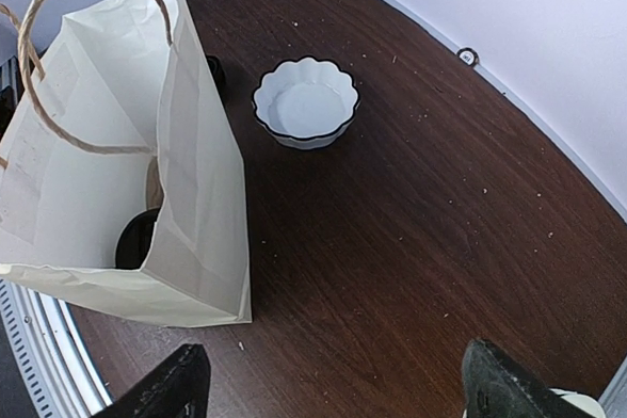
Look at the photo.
**Distance from the end of the fingers to the scalloped white bowl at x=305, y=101, please. Round it.**
0.44m

**how far in front of the tool tip is the white paper bag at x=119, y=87, along the approach
Round it.**
0.24m

**The white paper bag on the left side of the tool? Return a boolean.**
True

